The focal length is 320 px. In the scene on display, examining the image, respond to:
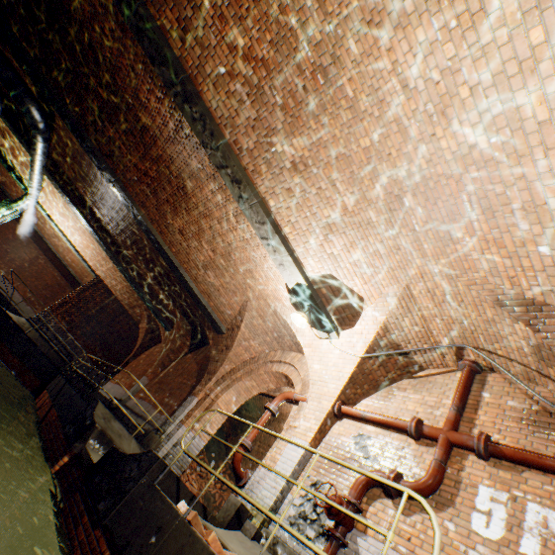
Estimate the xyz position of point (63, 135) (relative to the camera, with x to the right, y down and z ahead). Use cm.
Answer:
(-744, -494, 1054)

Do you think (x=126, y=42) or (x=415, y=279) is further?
(x=126, y=42)

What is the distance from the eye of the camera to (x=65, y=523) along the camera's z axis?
4.72 meters

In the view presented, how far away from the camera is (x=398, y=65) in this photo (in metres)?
3.93

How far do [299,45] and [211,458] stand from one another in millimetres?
14145

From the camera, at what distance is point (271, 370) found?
9710mm

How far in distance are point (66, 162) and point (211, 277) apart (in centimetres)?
760

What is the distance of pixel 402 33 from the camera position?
3.69 m

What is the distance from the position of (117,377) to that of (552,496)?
1773cm

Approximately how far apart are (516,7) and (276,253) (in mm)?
4818

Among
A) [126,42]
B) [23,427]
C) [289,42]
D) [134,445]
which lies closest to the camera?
[289,42]

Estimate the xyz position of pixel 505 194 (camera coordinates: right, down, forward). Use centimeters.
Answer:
(278, -102, 401)

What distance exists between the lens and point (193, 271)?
1015 centimetres

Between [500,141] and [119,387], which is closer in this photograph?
[500,141]

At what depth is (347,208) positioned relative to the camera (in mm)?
5584

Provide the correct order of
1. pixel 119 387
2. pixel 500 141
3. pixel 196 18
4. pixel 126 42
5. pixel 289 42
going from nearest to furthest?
pixel 500 141
pixel 289 42
pixel 196 18
pixel 126 42
pixel 119 387

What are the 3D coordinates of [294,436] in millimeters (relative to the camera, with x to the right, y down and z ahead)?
(334, 3311, 6676)

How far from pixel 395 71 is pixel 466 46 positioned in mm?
809

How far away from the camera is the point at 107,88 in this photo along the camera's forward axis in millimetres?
7607

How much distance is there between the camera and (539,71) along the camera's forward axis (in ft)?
10.2

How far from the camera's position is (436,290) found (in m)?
5.58

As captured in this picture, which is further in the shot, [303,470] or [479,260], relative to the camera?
[303,470]

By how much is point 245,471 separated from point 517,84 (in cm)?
817
